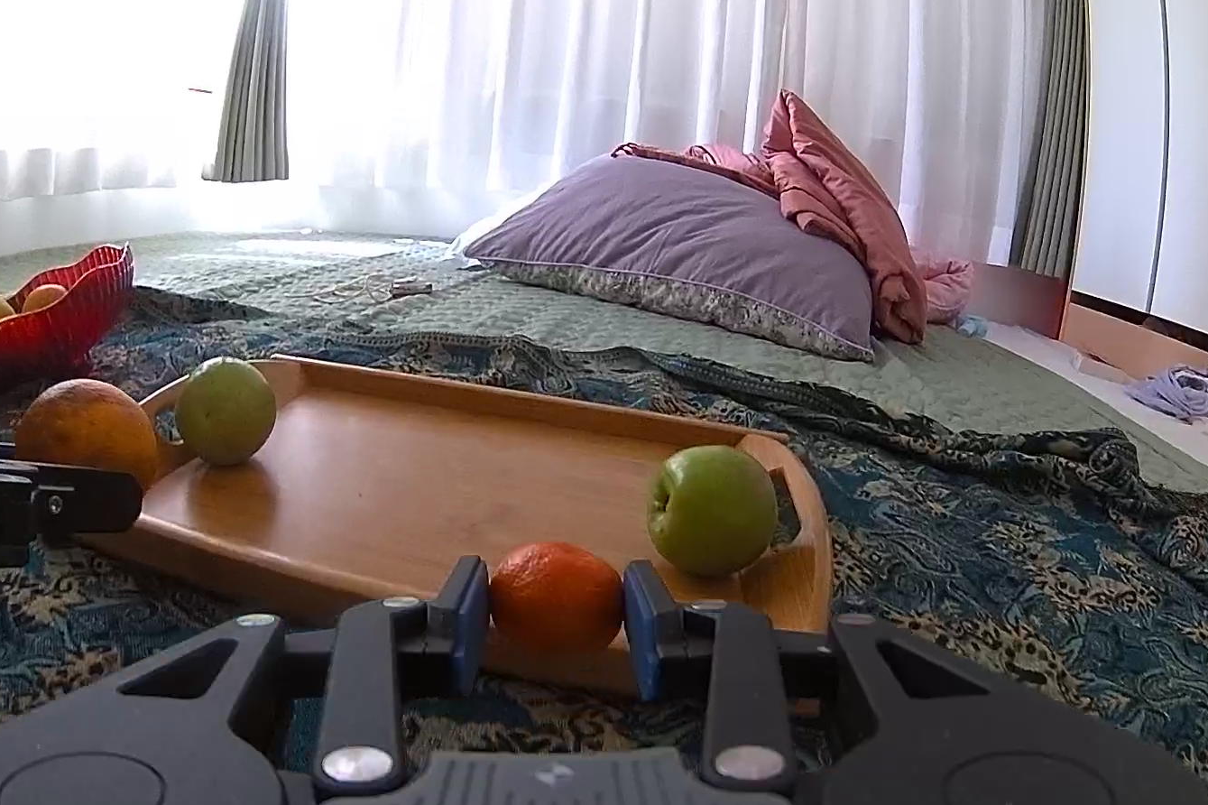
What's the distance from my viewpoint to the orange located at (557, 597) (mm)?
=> Roughly 125mm from the viewpoint.
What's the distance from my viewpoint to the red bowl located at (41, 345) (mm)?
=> Roughly 404mm from the viewpoint.
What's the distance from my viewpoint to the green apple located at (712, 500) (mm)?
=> Roughly 271mm from the viewpoint.
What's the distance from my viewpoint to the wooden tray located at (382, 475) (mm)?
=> Roughly 358mm from the viewpoint.
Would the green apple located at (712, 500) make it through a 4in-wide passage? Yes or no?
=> yes
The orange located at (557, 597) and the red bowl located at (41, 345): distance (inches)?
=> My estimate is 19.4in.
